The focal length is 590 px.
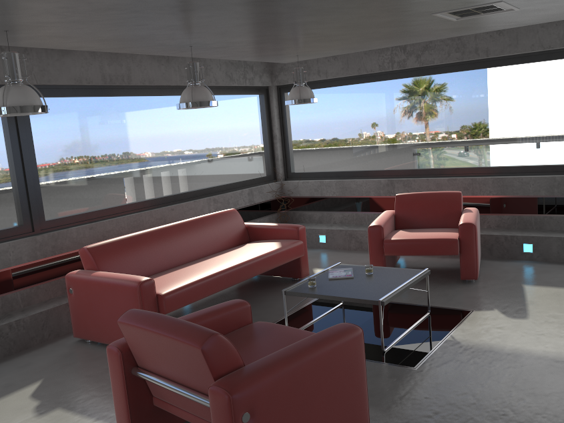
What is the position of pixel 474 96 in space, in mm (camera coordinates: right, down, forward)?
(2499, -1497, 7652)

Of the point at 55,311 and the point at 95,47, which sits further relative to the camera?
the point at 55,311

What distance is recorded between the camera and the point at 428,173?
320 inches

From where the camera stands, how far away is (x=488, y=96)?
7545 millimetres

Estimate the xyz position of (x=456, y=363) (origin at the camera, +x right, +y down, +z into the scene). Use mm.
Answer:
(1293, 1132, 4357)

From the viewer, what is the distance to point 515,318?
5166mm

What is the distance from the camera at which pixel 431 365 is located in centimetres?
436

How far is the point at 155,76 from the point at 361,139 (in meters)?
3.12

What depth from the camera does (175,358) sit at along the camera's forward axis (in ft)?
10.2

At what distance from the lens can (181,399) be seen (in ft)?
10.9

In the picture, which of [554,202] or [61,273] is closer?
[61,273]

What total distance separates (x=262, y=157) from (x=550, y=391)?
243 inches

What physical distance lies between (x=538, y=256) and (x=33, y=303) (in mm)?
5636

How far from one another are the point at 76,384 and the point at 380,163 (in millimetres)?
5375

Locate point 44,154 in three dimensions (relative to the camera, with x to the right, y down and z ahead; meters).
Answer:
(-2.46, -0.59, 6.20)

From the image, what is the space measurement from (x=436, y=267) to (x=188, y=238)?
117 inches

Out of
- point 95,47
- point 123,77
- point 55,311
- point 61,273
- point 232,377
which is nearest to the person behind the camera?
point 232,377

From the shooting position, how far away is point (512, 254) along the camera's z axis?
23.4ft

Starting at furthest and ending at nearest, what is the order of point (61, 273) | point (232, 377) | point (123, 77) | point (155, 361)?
point (123, 77) → point (61, 273) → point (155, 361) → point (232, 377)

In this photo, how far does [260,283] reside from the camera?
7088 millimetres

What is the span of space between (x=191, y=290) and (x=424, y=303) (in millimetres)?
2278

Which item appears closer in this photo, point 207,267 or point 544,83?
point 207,267

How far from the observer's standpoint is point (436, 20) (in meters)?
5.15
